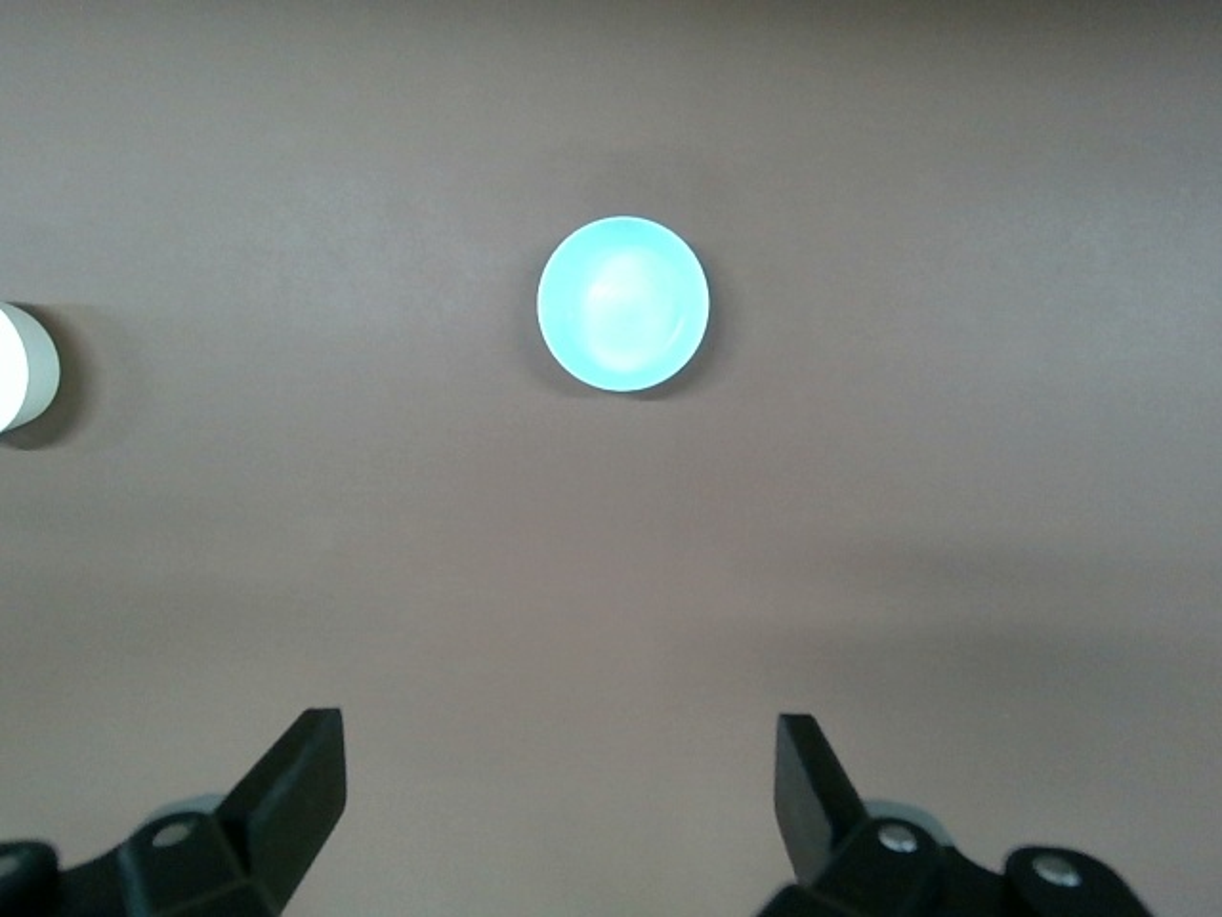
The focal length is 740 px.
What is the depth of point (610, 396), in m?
0.568
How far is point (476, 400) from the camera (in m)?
0.576
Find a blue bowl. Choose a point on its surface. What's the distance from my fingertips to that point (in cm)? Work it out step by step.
Where the fingertips would meet: pixel (567, 730), depth ≈ 16.4 cm
Blue bowl: pixel (621, 287), depth ≈ 55.3 cm
Ahead = object depth − fingertip depth = 55.3 − 16.4 = 38.9 cm
Right of the fingertips ≈ 1.5 cm
Down from the fingertips ≈ -19.0 cm
Total distance = √(ahead² + right² + down²) = √(38.9² + 1.5² + (-19.0)²) = 43.3 cm
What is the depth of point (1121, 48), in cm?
51.1
